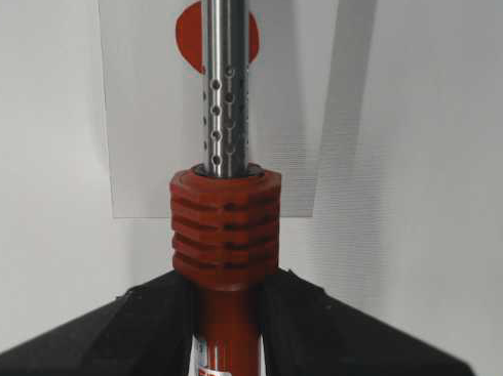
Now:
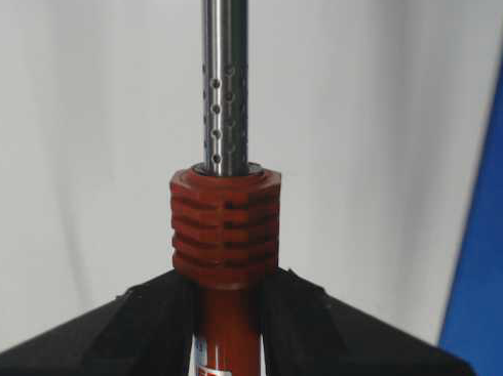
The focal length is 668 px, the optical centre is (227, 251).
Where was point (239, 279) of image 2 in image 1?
moved
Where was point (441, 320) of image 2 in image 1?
out of view
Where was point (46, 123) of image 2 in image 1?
hidden
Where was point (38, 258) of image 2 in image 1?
out of view
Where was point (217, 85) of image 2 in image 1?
moved
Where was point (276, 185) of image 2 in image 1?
on the gripper
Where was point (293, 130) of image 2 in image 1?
hidden
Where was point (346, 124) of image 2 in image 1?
hidden
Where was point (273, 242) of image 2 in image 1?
on the gripper
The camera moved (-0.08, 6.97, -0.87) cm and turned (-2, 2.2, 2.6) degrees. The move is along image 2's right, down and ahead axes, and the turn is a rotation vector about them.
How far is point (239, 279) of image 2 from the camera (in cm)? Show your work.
In image 1: it moved, so can't triangulate
Depth by eye ≈ 14.4 cm
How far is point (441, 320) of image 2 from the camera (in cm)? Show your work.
In image 1: out of view, so can't triangulate
Depth by eye ≈ 32.4 cm
